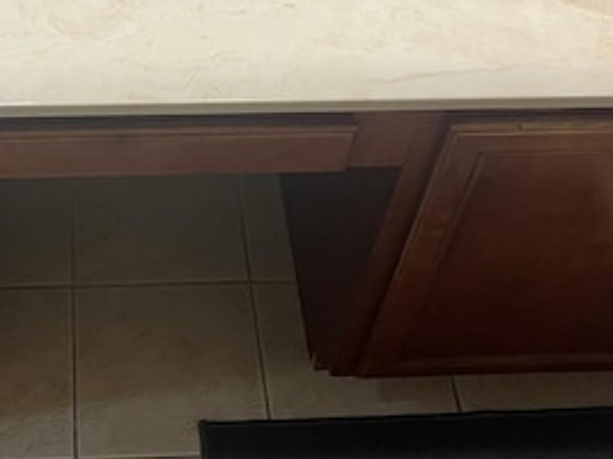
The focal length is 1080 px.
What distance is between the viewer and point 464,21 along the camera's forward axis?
1111mm

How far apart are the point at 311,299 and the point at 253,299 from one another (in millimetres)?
124

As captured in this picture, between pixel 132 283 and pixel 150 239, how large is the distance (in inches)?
3.5

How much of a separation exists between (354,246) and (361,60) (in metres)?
0.39

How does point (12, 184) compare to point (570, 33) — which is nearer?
point (570, 33)

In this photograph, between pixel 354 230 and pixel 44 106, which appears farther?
pixel 354 230

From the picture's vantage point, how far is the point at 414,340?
58.4 inches

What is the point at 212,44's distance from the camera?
3.42ft

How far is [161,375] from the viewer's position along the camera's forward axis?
1.64m

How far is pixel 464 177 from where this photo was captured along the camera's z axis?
119cm

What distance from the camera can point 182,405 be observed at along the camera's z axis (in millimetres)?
1617

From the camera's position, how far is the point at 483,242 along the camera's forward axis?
1301 mm

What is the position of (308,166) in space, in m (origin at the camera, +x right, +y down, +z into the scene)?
(0.00, -0.07, 1.15)

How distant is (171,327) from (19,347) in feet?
0.77

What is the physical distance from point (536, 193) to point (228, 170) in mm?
343

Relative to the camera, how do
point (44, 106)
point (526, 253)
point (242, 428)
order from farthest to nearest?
point (242, 428) > point (526, 253) > point (44, 106)

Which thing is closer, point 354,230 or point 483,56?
point 483,56

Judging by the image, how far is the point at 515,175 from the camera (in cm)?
120

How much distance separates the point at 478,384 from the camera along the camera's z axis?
173cm

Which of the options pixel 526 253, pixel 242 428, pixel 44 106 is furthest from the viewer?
pixel 242 428

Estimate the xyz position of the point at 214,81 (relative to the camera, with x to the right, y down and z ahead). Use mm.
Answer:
(-86, -139, 1013)

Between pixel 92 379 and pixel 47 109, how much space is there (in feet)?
2.40

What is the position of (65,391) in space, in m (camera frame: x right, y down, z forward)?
(-0.36, 0.24, 1.60)
